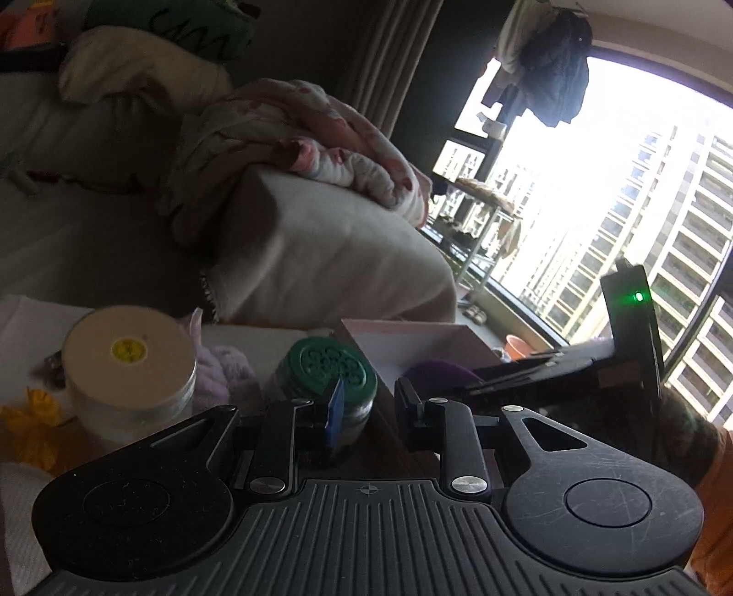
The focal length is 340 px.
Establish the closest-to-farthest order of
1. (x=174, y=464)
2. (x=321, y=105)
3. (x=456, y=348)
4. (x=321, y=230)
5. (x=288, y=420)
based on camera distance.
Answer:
(x=174, y=464) → (x=288, y=420) → (x=321, y=230) → (x=456, y=348) → (x=321, y=105)

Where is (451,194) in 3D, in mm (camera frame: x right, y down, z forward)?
(684, -892, 2641)

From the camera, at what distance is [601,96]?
1.720 meters

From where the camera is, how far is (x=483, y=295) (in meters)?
2.344

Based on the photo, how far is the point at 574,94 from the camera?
4.844 feet

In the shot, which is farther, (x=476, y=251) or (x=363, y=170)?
(x=476, y=251)

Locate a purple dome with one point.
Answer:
[440, 374]

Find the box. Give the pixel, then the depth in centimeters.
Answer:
(403,330), 36.9 centimeters

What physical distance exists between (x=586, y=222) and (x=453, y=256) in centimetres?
103.3

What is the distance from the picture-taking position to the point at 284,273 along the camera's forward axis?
0.337 metres

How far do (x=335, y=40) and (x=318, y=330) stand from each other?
3.266 feet

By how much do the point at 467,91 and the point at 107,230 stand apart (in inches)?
41.16

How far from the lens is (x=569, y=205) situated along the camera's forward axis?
208.4cm

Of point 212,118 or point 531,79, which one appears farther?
point 531,79

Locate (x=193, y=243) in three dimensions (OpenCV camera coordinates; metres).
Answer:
(-0.310, -0.108, 0.550)

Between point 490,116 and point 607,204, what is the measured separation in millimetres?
1182

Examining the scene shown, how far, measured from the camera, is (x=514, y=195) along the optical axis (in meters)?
2.359

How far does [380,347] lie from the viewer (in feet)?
1.203

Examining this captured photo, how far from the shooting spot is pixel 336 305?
390mm
